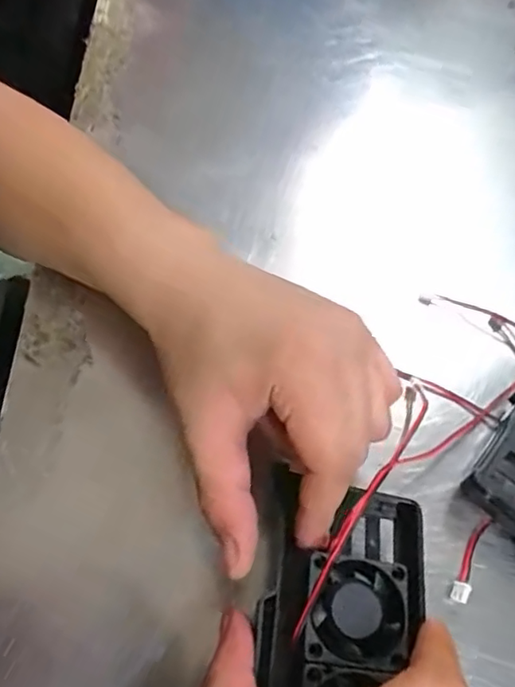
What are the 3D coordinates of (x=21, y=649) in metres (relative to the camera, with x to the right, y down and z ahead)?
(-0.183, 0.238, 0.425)

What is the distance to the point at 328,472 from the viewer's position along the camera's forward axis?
214mm

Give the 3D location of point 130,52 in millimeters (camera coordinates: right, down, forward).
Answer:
(-105, -237, 479)

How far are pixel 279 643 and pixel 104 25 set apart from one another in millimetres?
497

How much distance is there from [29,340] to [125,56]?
275 millimetres

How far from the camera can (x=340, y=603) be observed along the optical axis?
22.4 cm

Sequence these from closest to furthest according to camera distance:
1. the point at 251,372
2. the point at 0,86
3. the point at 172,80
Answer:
the point at 251,372 → the point at 0,86 → the point at 172,80

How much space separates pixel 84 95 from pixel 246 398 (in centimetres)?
33.8

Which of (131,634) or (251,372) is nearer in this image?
(251,372)

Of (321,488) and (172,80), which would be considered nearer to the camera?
(321,488)

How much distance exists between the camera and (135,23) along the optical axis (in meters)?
0.50

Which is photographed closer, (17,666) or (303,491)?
(303,491)

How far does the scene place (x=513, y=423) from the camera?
29.0 cm

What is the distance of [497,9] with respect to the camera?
1.804 feet

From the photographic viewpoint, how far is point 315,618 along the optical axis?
0.722 ft

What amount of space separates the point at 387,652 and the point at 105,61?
1.503 feet

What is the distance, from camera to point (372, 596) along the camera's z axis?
0.23 m

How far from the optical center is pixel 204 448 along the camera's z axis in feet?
0.74

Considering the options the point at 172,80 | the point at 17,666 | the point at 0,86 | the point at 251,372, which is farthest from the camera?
the point at 172,80

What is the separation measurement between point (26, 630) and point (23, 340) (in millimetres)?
254

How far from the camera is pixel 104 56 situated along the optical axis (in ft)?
1.54

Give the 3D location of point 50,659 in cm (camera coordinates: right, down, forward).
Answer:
(-16.0, 24.5, 42.4)

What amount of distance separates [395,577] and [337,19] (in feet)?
1.50
